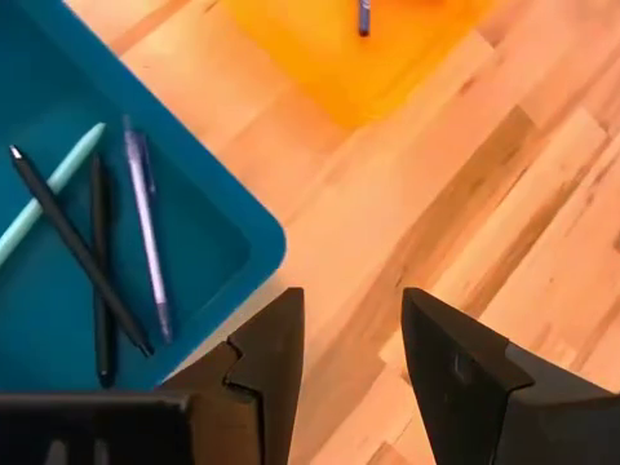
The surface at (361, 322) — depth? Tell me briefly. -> 29.8 centimeters or so.
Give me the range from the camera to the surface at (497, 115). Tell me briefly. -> Estimated at 33.8 centimeters.
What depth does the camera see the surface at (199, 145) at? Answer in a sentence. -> It's 22.4 centimeters away.
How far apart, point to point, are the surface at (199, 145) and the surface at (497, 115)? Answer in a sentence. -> That's roughly 24.6 centimeters.
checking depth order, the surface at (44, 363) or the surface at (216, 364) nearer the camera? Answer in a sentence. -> The surface at (216, 364) is nearer the lens.
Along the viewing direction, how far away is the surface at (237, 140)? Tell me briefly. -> 29.2 centimeters, roughly.
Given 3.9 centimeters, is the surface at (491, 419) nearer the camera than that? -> no
